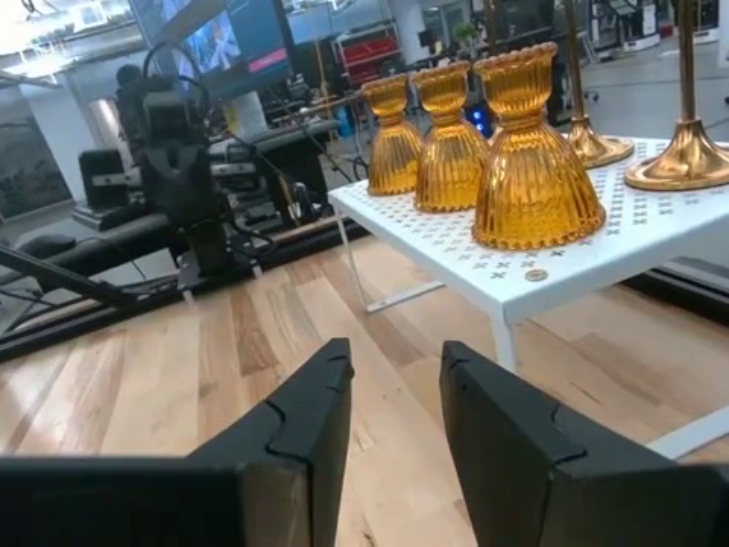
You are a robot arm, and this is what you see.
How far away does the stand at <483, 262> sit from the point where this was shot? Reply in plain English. Relative to the camera, the stand at <483, 262> sits at a depth of 24.5 cm.
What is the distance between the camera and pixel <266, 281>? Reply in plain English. Measured from the camera, pixel <266, 281> is 70.3 cm away.
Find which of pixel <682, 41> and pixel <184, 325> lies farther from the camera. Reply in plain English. Between pixel <682, 41> and pixel <184, 325>, the object deeper in the scene is pixel <184, 325>.
